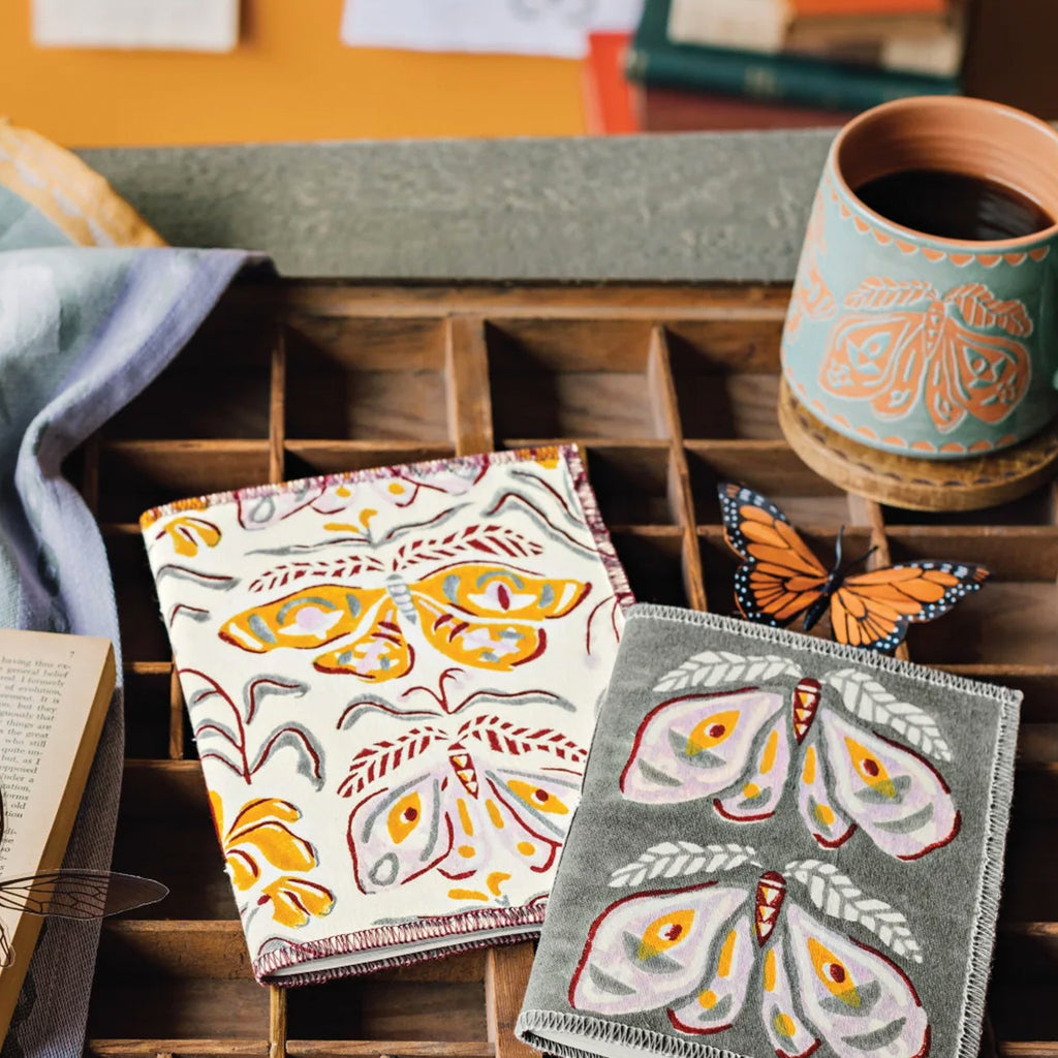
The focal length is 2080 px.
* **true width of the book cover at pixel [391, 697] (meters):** 0.141
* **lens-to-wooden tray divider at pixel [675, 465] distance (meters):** 0.770
